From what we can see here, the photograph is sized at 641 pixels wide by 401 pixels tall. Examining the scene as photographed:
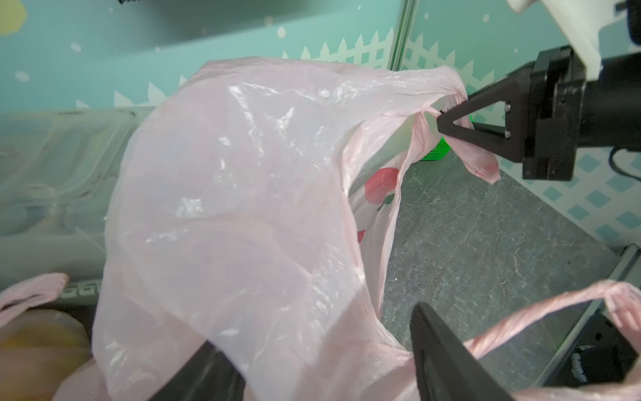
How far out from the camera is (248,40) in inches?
21.47

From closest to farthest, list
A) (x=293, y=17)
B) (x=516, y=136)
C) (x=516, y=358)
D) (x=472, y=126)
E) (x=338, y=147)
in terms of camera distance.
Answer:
(x=338, y=147)
(x=516, y=136)
(x=472, y=126)
(x=516, y=358)
(x=293, y=17)

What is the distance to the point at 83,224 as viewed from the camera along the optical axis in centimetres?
24.9

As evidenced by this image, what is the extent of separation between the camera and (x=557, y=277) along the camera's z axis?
43.3cm

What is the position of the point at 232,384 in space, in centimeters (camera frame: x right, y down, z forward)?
(-2.9, 5.7, 8.1)

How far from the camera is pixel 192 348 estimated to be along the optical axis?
3.62 inches

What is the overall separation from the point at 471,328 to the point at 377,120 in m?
0.389

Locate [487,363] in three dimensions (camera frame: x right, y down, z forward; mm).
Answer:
(254, 232, 356)

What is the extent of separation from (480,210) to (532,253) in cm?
11.8

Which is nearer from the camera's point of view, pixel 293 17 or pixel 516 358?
pixel 516 358

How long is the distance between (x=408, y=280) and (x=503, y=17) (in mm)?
586

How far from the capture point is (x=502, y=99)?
183 mm

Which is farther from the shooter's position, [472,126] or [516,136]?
[472,126]

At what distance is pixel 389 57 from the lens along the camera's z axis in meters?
0.799

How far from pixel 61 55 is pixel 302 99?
0.527m

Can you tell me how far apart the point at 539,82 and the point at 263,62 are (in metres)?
0.191

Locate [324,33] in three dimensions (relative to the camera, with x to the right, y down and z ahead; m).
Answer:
(0.012, -0.415, 0.628)

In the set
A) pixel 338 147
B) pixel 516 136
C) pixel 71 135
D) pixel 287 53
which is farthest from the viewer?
pixel 287 53

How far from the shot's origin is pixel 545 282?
42.8 centimetres

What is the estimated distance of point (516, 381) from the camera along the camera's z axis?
0.342 m

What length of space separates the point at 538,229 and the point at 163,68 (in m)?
0.846

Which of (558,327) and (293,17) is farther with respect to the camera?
(293,17)

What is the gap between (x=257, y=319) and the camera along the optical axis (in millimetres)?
84
